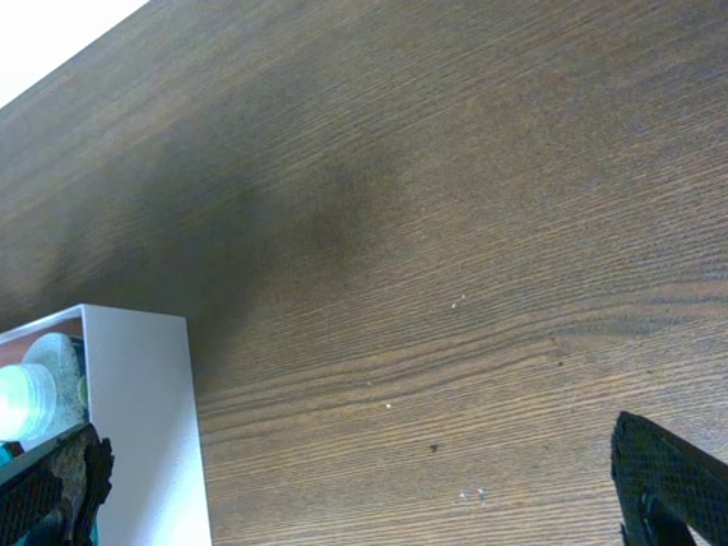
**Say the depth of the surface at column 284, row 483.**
32.5cm

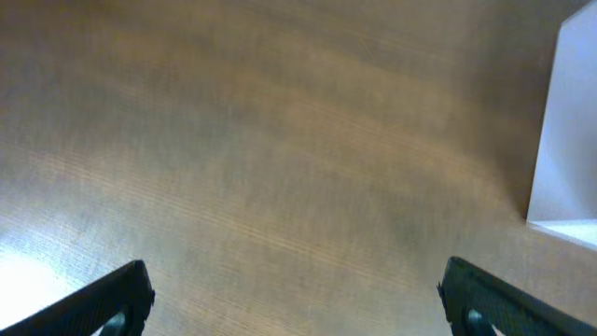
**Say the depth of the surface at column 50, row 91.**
24.2cm

